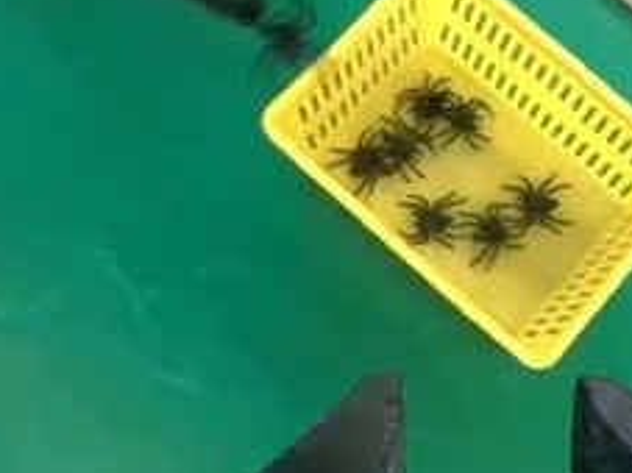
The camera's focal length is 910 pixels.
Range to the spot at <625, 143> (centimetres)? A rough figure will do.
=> approximately 39 centimetres
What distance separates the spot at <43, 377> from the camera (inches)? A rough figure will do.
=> approximately 16 inches
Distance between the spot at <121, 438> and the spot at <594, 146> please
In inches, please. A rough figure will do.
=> approximately 10 inches
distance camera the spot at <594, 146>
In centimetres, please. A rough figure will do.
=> approximately 40 centimetres
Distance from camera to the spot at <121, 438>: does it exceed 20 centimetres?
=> yes
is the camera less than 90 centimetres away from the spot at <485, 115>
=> yes
